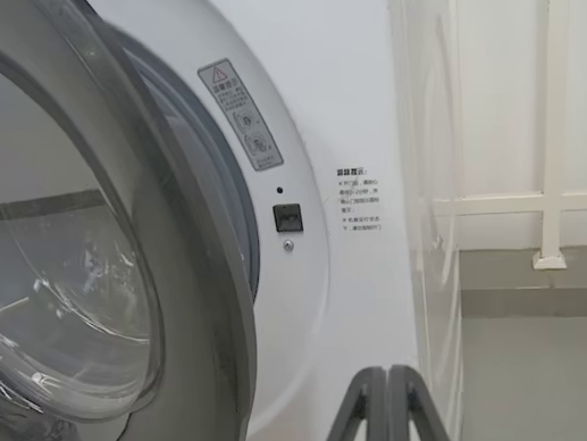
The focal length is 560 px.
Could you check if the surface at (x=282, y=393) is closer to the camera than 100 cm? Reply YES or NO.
YES
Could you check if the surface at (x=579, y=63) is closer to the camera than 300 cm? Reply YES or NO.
YES
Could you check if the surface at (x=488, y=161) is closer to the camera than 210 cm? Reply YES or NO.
YES
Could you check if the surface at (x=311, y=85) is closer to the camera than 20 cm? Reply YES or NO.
NO
